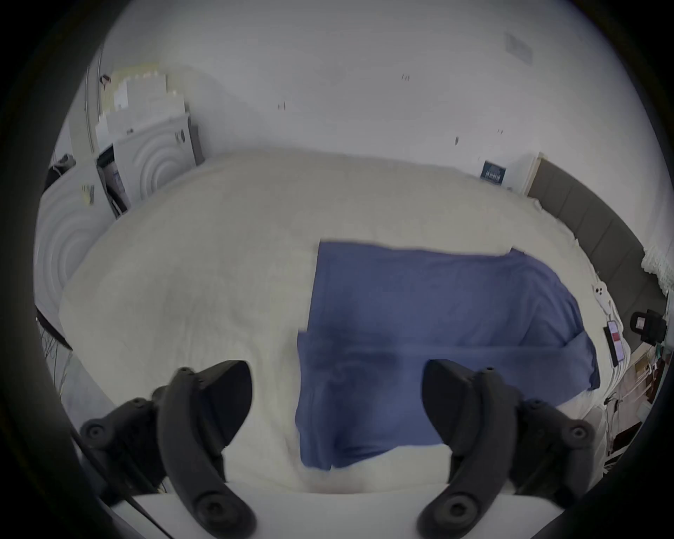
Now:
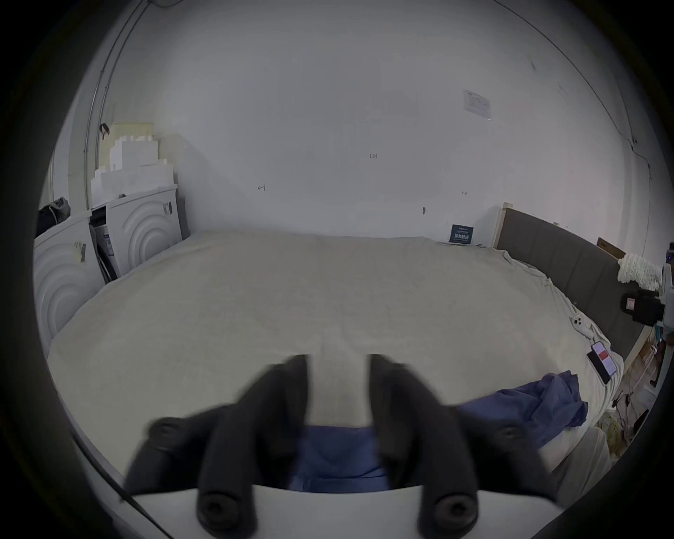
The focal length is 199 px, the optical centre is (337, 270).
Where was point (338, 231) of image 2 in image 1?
[364, 151]
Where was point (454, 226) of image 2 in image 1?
[486, 163]
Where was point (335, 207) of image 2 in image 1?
[362, 127]
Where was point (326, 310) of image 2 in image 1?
[355, 216]
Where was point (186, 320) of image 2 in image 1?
[201, 231]
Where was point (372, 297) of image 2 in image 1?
[404, 210]
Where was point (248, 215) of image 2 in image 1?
[267, 135]
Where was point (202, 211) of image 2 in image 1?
[217, 136]
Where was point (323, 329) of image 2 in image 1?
[352, 234]
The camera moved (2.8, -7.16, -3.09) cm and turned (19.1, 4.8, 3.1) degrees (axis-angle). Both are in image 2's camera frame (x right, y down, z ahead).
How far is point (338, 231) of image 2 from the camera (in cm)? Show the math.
In image 1: (364, 151)
Lens distortion: too large to triangulate
Depth by eye ≈ 117.2 cm
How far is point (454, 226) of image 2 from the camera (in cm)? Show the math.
In image 1: (486, 163)
Lens distortion: too large to triangulate
Depth by eye ≈ 113.6 cm
